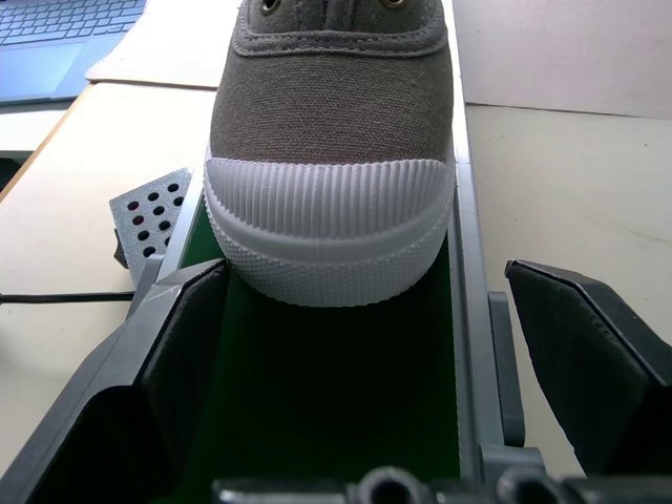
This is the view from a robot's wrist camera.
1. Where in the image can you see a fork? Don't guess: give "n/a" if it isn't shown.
n/a
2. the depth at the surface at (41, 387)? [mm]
168 mm from the camera.
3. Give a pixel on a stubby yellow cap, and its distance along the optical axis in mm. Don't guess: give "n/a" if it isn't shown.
n/a
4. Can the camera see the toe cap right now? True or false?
True.
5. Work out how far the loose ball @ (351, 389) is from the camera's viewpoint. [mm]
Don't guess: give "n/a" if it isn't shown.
n/a
